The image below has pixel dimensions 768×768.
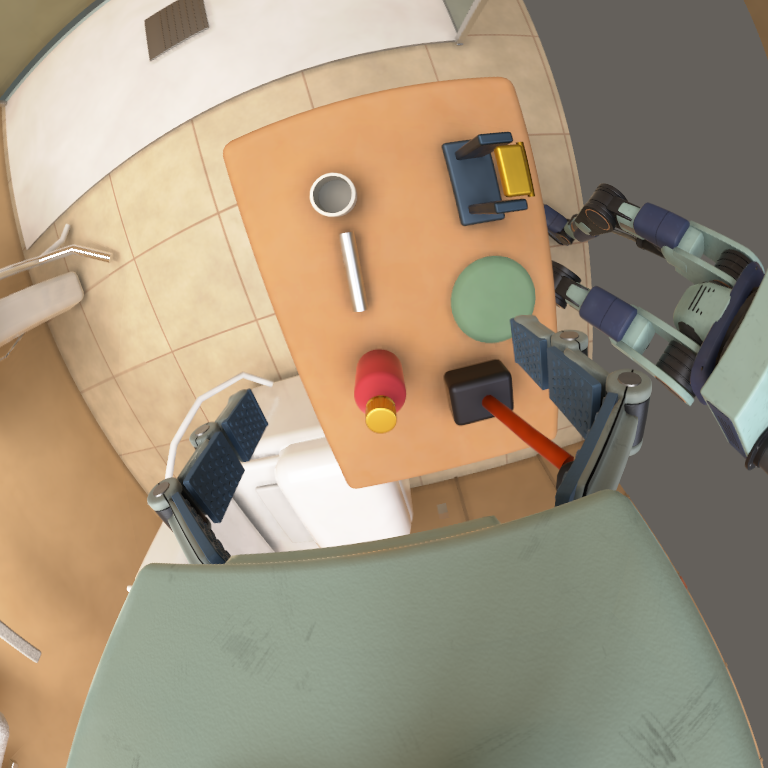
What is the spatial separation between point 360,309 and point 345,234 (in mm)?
96

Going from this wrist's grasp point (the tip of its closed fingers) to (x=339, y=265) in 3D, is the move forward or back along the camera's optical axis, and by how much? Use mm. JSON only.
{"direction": "forward", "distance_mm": 237}

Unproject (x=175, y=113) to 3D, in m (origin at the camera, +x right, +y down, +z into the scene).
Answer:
(-0.787, -1.021, 0.809)

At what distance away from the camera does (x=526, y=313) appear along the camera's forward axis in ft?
1.409

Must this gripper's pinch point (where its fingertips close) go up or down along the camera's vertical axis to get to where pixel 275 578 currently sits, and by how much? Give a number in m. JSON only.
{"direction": "down", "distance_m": 0.035}

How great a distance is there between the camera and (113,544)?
1.307 meters

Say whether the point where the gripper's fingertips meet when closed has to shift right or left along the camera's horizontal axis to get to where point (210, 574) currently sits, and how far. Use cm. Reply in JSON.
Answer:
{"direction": "left", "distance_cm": 2.8}

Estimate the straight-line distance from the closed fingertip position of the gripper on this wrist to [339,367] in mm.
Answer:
310

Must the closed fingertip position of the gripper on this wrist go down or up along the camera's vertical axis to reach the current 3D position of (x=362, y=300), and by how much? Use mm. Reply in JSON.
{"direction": "up", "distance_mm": 99}

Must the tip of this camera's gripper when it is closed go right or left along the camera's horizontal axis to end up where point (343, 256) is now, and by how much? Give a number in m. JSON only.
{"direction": "left", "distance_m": 0.047}

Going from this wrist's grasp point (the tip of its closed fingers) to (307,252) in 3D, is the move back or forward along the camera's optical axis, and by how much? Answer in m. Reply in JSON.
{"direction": "forward", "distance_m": 0.227}

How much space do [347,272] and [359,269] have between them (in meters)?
0.015

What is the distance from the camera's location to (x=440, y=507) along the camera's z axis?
1026 millimetres

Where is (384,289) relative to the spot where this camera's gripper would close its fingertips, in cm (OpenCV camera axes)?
(0.2, -11.7, 25.3)

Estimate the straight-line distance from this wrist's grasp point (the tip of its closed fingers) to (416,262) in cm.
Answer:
28.4

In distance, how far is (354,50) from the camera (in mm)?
760

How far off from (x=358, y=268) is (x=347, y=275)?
0.63 inches

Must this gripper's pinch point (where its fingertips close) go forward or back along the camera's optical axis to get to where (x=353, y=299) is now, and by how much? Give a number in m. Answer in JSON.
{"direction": "forward", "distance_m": 0.240}

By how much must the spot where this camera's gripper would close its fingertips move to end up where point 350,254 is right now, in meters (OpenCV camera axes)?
(-0.038, -0.150, 0.212)

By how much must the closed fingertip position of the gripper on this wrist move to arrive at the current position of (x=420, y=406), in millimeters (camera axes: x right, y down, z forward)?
(57, 39, 337)
